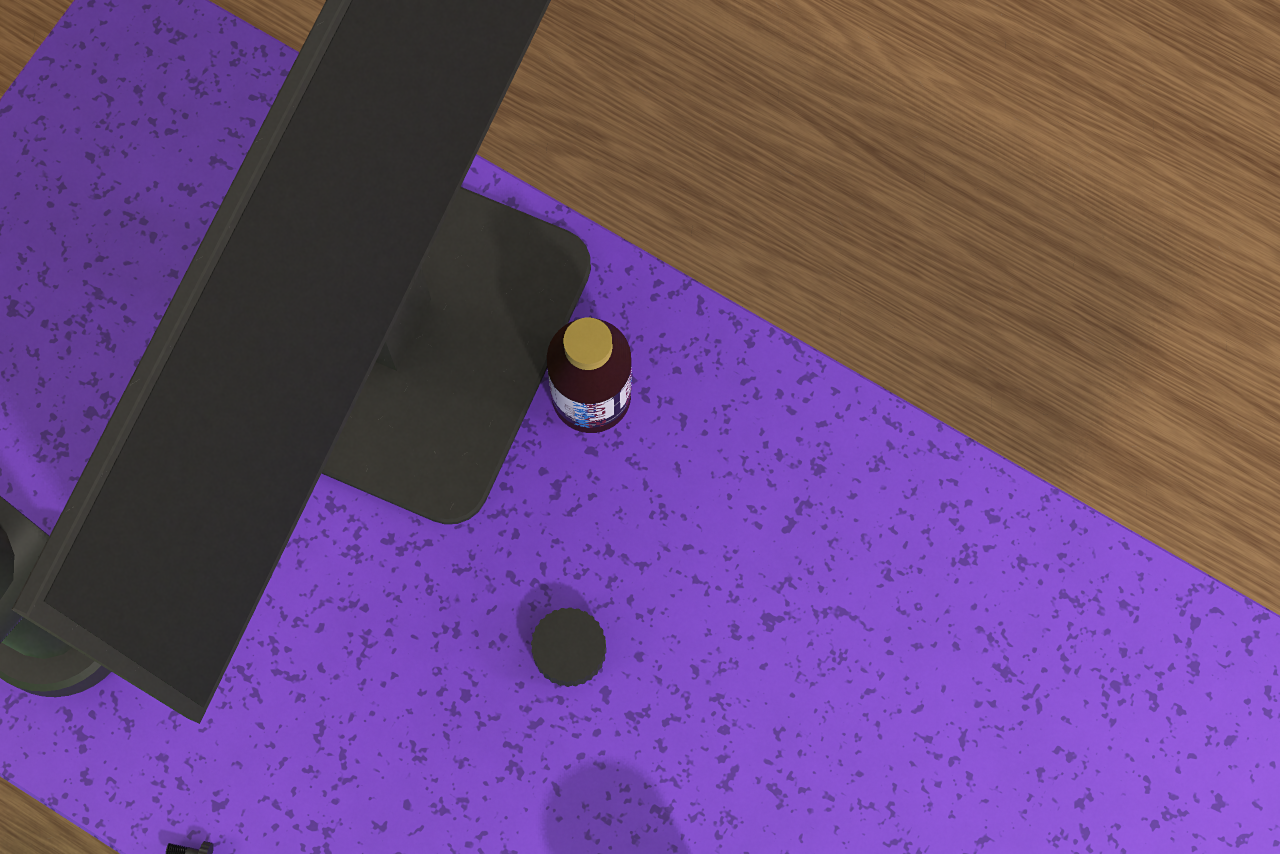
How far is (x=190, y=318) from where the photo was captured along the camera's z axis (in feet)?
3.026

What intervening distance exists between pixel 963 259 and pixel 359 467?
3.801 feet

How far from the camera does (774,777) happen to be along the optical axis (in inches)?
52.61

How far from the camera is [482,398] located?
139.1 centimetres

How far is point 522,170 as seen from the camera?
2398 mm

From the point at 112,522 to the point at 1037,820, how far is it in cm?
66.4

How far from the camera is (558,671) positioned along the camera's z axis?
4.364ft

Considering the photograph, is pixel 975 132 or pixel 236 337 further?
pixel 975 132

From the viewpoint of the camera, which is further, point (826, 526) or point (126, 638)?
point (826, 526)

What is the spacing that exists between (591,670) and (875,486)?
0.746ft

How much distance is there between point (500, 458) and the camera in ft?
4.528

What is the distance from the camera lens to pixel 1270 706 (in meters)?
1.350

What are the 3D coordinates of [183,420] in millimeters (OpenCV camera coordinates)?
(-212, -3, 970)

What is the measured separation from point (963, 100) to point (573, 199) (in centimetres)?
46.9

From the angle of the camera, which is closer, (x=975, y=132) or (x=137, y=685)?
(x=137, y=685)

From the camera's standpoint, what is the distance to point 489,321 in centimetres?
140.5

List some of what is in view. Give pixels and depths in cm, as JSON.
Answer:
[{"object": "bottle", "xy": [589, 374], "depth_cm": 130.0}, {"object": "monitor", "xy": [312, 342], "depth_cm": 112.9}]

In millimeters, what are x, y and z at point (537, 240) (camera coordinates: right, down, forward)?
(-70, -127, 1420)
